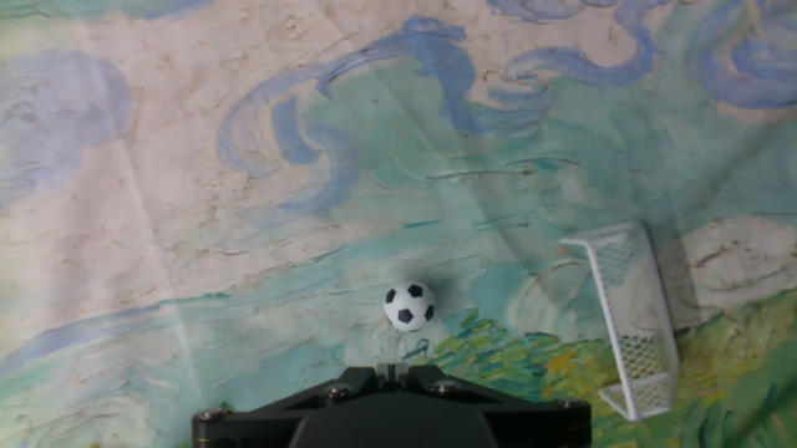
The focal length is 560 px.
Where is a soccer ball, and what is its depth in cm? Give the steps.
Position in the image: (407, 299)
Endpoints: (387, 314), (433, 299)
Apparent span = sqrt((433 - 387)**2 + (314 - 299)**2) = 48 px
True span ~ 3.1 cm
Depth = focal length * true span / apparent span = 560 * 3.1 / 48 = 36.2 cm
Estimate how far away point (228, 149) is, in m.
0.40
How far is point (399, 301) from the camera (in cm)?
36.2
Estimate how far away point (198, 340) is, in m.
0.39
